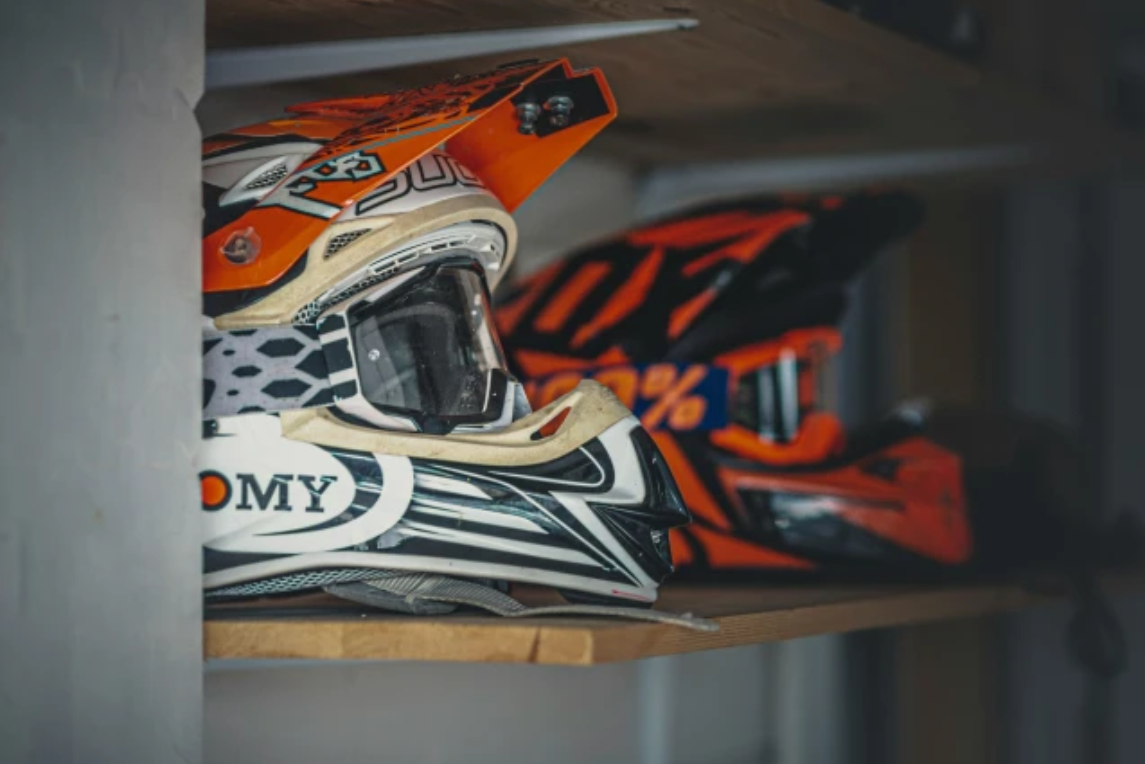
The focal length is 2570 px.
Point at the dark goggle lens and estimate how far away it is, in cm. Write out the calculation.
Location: (428, 346)
Edges: (374, 405), (482, 283)
Span in pixels = √((482 − 374)² + (405 − 283)²) = 163 px
Real span ≈ 9.3 cm
Depth = focal length × real span ÷ span in pixels = 2570 × 9.3 ÷ 163 = 146.6 cm
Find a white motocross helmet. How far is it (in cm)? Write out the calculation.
Location: (405, 358)
Edges: (346, 99), (453, 595)
Span in pixels = √((453 − 346)² + (595 − 99)²) = 507 px
Real span ≈ 27.9 cm
Depth = focal length × real span ÷ span in pixels = 2570 × 27.9 ÷ 507 = 141.4 cm
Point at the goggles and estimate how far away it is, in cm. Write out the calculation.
Location: (376, 356)
Edges: (207, 371), (502, 349)
Span in pixels = √((502 − 207)² + (371 − 349)²) = 296 px
Real span ≈ 16.6 cm
Depth = focal length × real span ÷ span in pixels = 2570 × 16.6 ÷ 296 = 144.1 cm
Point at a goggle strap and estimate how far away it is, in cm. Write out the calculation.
Location: (265, 371)
Edges: (204, 374), (351, 364)
Span in pixels = √((351 − 204)² + (374 − 364)²) = 147 px
Real span ≈ 8.1 cm
Depth = focal length × real span ÷ span in pixels = 2570 × 8.1 ÷ 147 = 141.6 cm
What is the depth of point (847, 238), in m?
1.80
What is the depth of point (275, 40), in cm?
154.0
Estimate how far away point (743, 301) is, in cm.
176.1
